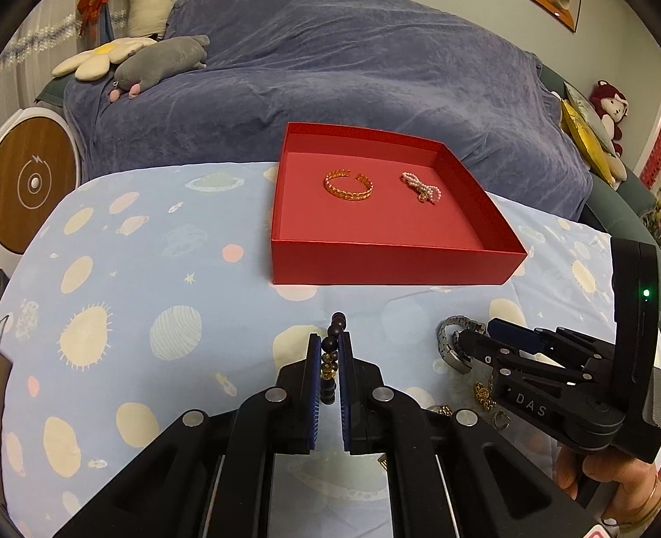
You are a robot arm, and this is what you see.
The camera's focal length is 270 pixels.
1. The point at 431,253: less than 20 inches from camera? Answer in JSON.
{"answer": true}
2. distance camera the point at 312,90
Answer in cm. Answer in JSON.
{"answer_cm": 66.2}
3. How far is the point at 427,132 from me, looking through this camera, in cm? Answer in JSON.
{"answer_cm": 70.4}
